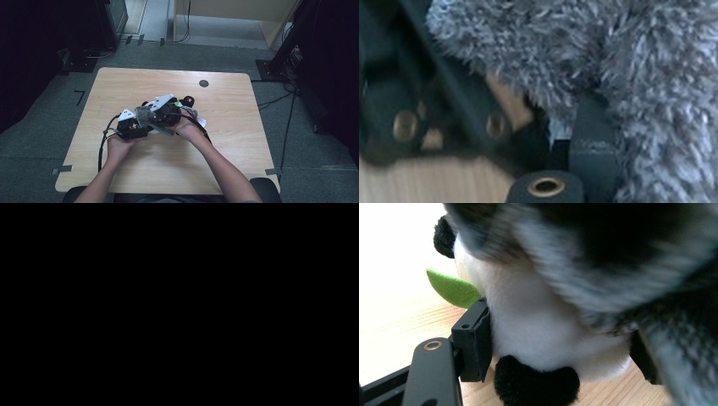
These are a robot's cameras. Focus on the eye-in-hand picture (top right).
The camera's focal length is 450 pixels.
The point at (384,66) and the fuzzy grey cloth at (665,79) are 65 mm apart.
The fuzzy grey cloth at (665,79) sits 81 mm from the camera.
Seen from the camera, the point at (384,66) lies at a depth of 110 mm.
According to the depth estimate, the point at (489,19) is 97 mm from the camera.
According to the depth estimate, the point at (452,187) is 214 mm from the camera.
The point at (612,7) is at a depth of 90 mm.
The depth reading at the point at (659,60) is 83 mm.
